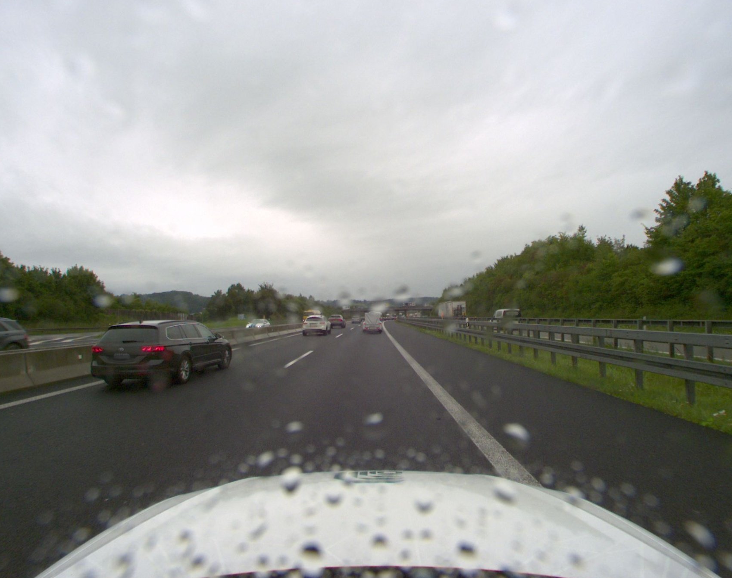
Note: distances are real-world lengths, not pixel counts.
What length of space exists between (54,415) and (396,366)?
8.22m

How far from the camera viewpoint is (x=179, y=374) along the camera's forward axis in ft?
30.2

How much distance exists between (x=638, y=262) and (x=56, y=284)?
8435 centimetres

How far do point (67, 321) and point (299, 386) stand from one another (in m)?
76.7

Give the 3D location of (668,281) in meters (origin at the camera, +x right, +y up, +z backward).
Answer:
(22.59, 0.51, -31.50)

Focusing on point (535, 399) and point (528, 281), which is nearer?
point (535, 399)

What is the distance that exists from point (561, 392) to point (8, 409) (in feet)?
32.1

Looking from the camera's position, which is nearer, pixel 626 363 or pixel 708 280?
pixel 626 363

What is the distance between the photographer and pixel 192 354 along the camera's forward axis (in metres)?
9.87

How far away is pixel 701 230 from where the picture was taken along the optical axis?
3062cm

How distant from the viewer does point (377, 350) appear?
59.0 ft

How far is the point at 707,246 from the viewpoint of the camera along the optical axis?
2790 cm

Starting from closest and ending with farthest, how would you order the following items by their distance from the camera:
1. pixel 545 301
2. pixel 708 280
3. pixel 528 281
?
pixel 708 280, pixel 545 301, pixel 528 281

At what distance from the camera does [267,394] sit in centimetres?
821

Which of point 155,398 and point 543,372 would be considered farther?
point 543,372

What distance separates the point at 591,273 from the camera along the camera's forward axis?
44.9 m

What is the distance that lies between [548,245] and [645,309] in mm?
36753

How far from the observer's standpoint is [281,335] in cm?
3355

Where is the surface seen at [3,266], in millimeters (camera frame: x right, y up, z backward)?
(-48161, 2831, -55339)

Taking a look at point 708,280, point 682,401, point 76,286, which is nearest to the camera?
point 682,401

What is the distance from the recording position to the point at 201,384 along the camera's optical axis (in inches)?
357

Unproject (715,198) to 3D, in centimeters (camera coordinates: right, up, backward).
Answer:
(2782, 705, -3398)

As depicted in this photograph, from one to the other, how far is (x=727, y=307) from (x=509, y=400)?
92.1 feet
